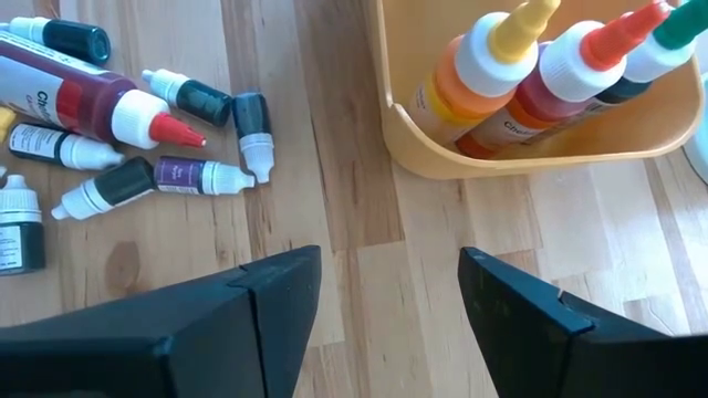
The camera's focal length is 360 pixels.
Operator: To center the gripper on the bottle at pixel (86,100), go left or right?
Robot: left
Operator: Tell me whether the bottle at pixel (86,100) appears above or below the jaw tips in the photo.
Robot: above
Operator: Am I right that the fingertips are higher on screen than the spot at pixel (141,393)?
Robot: yes
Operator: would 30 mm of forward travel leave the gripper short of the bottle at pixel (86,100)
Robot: yes
